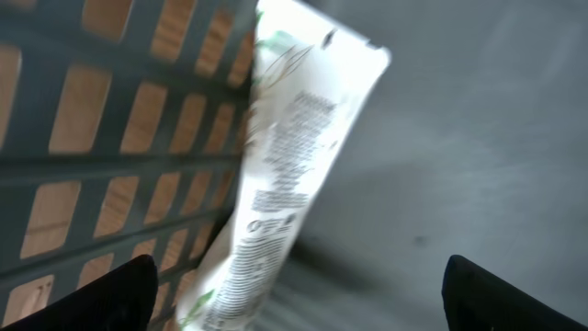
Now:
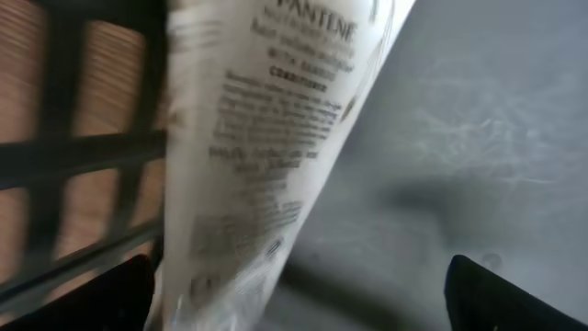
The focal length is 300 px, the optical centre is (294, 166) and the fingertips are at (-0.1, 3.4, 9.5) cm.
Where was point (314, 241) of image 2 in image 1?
[314, 228]
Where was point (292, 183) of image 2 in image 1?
[302, 181]
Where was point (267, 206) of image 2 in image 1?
[289, 192]
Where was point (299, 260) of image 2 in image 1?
[303, 241]
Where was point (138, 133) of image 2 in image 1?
[224, 154]
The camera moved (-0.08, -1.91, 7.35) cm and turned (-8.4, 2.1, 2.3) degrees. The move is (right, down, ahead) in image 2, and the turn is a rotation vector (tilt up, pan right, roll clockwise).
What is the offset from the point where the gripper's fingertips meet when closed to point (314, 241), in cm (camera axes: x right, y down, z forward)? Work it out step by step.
Same point in image 1: (314, 228)
Lens distortion: small
Without the rotation = (314, 228) rotated by (8.4, -2.1, -2.3) degrees = (304, 182)
Disparity in y = 182 - 241 = -59 px
Pixels from centre = 182 - 166 = 16 px
Depth = (focal length * move down - pixels from centre * move ahead) / disparity = (300 * (-1.91) - 16 * 7.35) / (-59) = (-573 - 117.6) / (-59) = -690.6 / (-59) = 11.7 cm
Right of the camera = (x - centre x) * depth / focal length = (314 - 294) * 11.7 / 300 = 0.8 cm
Down from the camera = (y - centre y) * depth / focal length = (241 - 166) * 11.7 / 300 = 2.9 cm
From the fingertips = (right, down, depth) - fingertips = (0.8, 2.9, 11.7) - (-0.1, 3.4, 9.5) = (0.9, -0.5, 2.2) cm
Between the fingers? no
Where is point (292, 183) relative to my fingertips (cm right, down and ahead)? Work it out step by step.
Same point in image 1: (302, 181)
Lens distortion: small
Without the rotation = (302, 181) rotated by (8.4, -2.1, -2.3) degrees = (291, 137)
Disparity in y = 137 - 183 = -46 px
Pixels from centre = 137 - 166 = -29 px
Depth = (focal length * move down - pixels from centre * move ahead) / disparity = (300 * (-1.91) - (-29) * 7.35) / (-46) = (-573 - (-213.15)) / (-46) = -359.85 / (-46) = 7.8 cm
Right of the camera = (x - centre x) * depth / focal length = (292 - 294) * 7.8 / 300 = -0.1 cm
Down from the camera = (y - centre y) * depth / focal length = (183 - 166) * 7.8 / 300 = 0.4 cm
From the fingertips = (right, down, depth) - fingertips = (-0.1, 0.4, 7.8) - (-0.1, 3.4, 9.5) = (0.0, -3.0, -1.7) cm
Between the fingers? no
